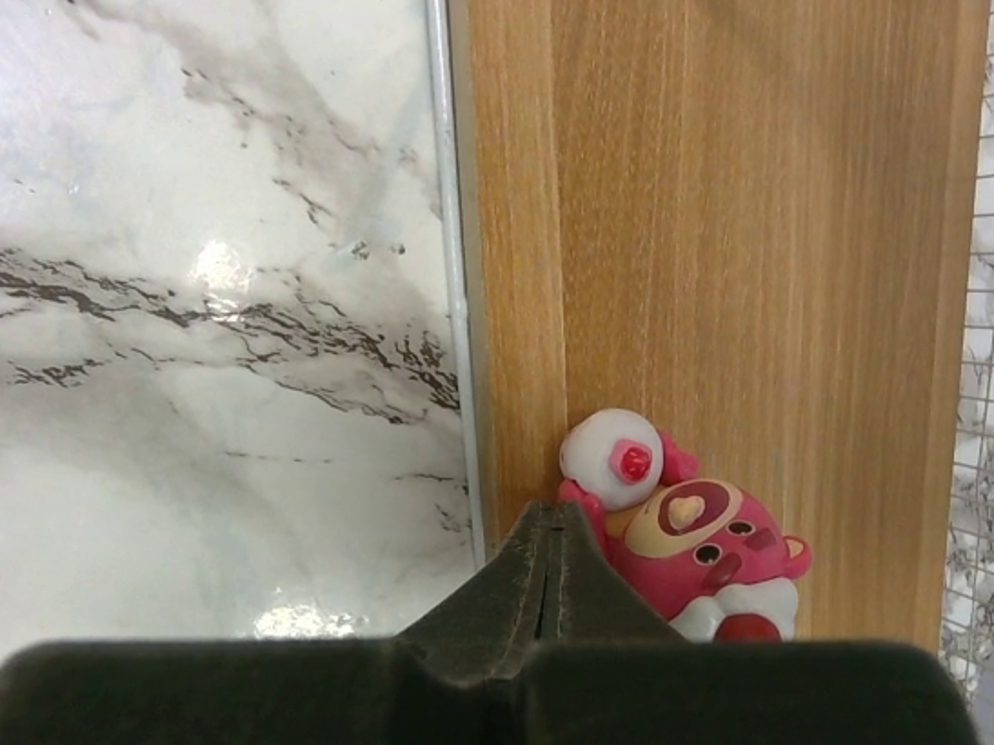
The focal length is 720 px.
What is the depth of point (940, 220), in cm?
24.0
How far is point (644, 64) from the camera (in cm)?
16.7
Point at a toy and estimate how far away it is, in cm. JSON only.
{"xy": [685, 536], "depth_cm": 14.3}
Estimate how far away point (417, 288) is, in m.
0.16
